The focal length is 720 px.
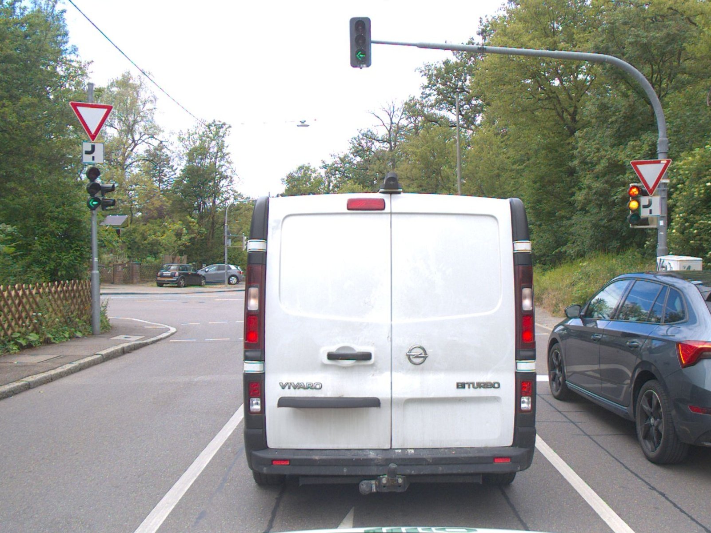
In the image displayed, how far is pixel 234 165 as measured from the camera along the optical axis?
215 feet

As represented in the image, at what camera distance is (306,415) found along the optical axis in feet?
13.7

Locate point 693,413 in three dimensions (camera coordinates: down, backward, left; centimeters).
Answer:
(99, -501, -240)

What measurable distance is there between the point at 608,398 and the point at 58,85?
46.2 feet

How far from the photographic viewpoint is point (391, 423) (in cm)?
419

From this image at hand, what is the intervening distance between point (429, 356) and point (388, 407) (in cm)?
37

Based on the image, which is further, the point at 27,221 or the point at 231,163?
the point at 231,163

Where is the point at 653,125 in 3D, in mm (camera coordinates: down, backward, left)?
(-4539, -23937, -10088)

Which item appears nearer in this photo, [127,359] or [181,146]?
[127,359]

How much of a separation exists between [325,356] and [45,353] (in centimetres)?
907

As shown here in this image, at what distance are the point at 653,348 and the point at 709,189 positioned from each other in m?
14.2

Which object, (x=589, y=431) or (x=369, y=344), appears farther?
(x=589, y=431)

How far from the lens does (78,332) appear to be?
14.1 m

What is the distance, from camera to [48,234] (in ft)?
49.1

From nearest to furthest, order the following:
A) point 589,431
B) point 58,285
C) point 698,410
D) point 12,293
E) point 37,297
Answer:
point 698,410 < point 589,431 < point 12,293 < point 37,297 < point 58,285

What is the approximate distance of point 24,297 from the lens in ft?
40.6

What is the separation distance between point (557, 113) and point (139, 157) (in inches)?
1556

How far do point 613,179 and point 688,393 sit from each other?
18.9m

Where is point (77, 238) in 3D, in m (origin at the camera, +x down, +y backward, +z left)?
(-0.56, -15.36, 5.85)

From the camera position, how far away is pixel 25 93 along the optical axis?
1668cm

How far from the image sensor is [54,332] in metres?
13.2

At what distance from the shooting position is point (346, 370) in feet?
13.9

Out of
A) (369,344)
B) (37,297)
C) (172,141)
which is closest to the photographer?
(369,344)
